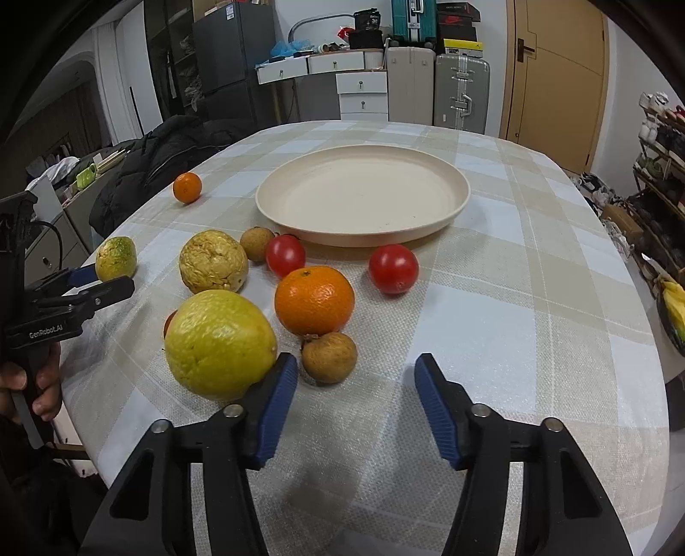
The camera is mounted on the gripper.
With x increasing rightward, is the step dx from the large smooth yellow fruit at pixel (221, 344) to the image centre positive?
A. yes
B. no
Answer: A
Sweeping sideways from the photo's centre, which direction gets you to the edge without ever passing the large smooth yellow fruit at pixel (221, 344), left or right?
A. right
B. left
Answer: A
Would the horizontal pixel coordinate of the centre be larger than that of the wrinkled pale fruit at pixel (213, 261)?
A. no
B. yes
Answer: B
Would the wrinkled pale fruit at pixel (213, 261) have to move leftward in the picture to reach its centre?
A. yes
B. no
Answer: B
